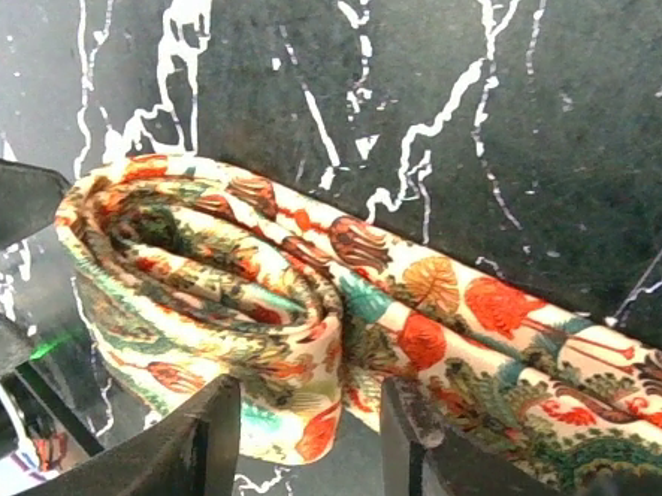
Query: Is the target, the patterned cloth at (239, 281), left or right of where the fingers are? Tell me briefly.
Result: Looks like left.
Query: how much further forward from the jaw tips to the patterned cloth
Use cm. Tell me briefly.
Result: I'd say 2.2 centimeters.
